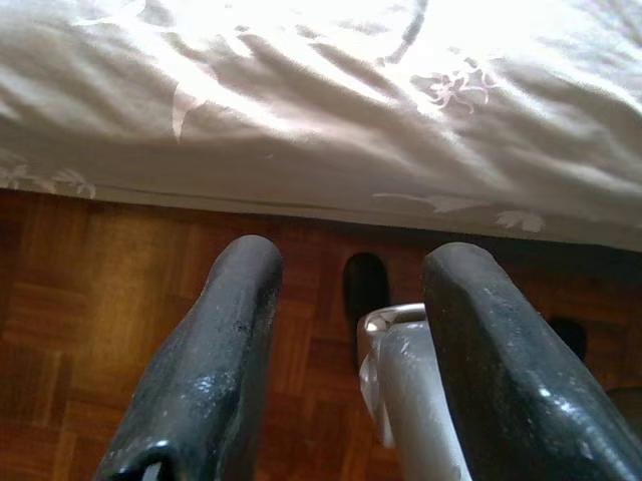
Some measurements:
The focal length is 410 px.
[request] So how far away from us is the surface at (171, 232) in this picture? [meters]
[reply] 0.690 m.
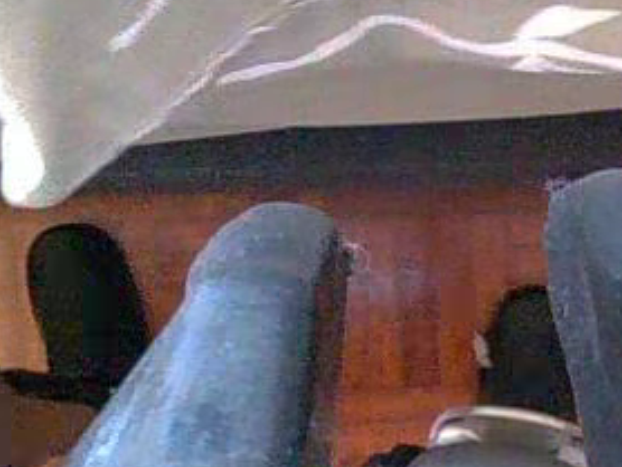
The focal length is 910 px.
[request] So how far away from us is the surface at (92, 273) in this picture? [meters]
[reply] 0.690 m.
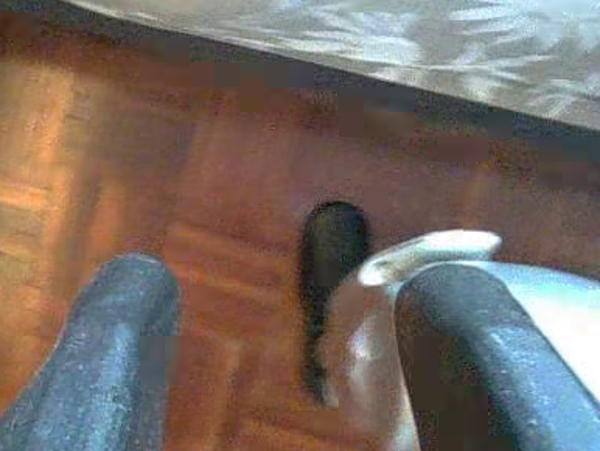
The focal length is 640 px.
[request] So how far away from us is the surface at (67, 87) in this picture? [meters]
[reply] 0.625 m.
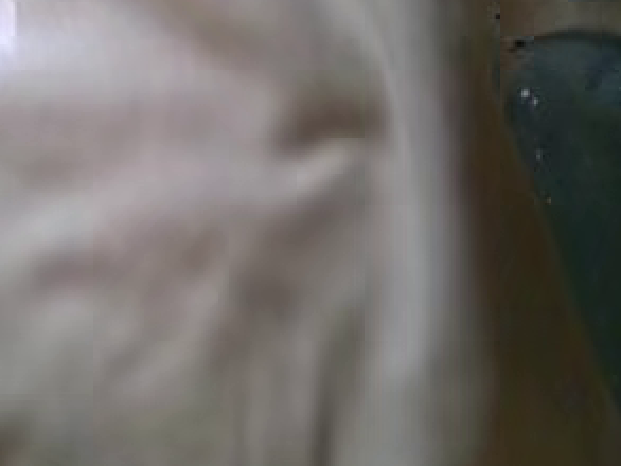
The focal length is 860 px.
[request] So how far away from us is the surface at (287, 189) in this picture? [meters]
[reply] 0.144 m.
